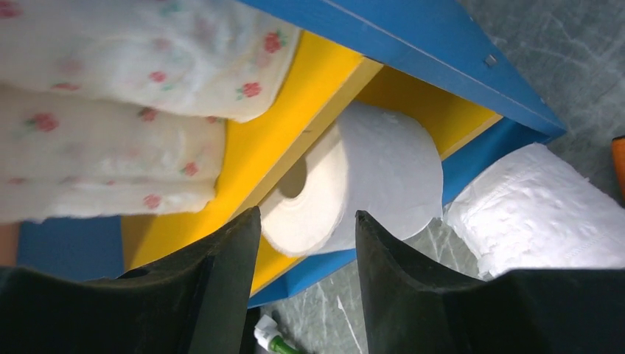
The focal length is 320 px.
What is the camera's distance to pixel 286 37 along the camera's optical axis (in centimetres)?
15.1

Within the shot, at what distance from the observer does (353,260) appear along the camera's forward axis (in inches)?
19.53

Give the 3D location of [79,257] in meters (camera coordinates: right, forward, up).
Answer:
(-0.334, 0.443, -0.114)

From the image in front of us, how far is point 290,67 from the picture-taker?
162mm

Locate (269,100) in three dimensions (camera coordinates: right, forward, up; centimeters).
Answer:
(-2.6, 16.9, 3.9)

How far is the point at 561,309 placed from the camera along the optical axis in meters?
0.031

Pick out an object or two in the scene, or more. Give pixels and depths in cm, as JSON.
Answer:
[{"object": "plain white roll", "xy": [369, 178], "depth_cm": 18.5}]

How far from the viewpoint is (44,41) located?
10.8 cm

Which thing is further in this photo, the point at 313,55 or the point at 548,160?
the point at 548,160

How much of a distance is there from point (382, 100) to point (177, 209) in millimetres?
190

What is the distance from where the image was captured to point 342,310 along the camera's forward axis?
50.8cm

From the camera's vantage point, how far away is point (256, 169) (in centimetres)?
18.6

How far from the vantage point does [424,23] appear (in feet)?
0.526

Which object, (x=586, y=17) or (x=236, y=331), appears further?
(x=586, y=17)

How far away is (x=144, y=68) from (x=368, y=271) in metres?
0.119

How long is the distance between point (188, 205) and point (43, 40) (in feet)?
0.443

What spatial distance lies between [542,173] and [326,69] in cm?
19.9

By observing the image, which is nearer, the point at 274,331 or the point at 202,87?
the point at 202,87
